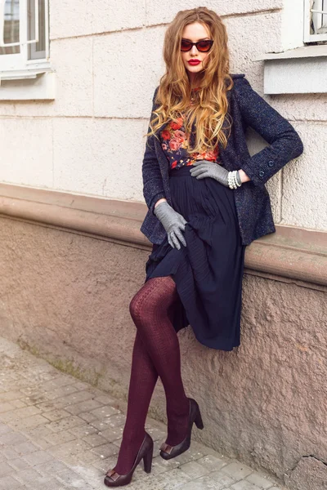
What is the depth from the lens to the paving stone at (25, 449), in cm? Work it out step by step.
Opposite edges: (14, 447), (36, 447)
Physical span across the view ≈ 11.4 cm
Span in the image = 36 - 14 = 22 px
Focal length ≈ 760 px
Depth = focal length · physical span / span in the image = 760 · 11.4 / 22 = 393.8 cm
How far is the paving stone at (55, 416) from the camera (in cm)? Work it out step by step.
Opposite edges: (41, 415), (69, 416)
Physical span across the view ≈ 16.4 cm
Span in the image = √((69 - 41)² + (416 - 415)²) = 28 px
Depth = focal length · physical span / span in the image = 760 · 16.4 / 28 = 445.1 cm
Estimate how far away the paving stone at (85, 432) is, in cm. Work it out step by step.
Opposite edges: (69, 428), (97, 433)
Physical span across the view ≈ 16.1 cm
Span in the image = √((97 - 69)² + (433 - 428)²) = 28 px
Depth = focal length · physical span / span in the image = 760 · 16.1 / 28 = 437.0 cm
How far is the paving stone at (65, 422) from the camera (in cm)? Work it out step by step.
Opposite edges: (46, 424), (87, 424)
Physical span across the view ≈ 23.9 cm
Span in the image = 87 - 46 = 41 px
Depth = focal length · physical span / span in the image = 760 · 23.9 / 41 = 443.0 cm
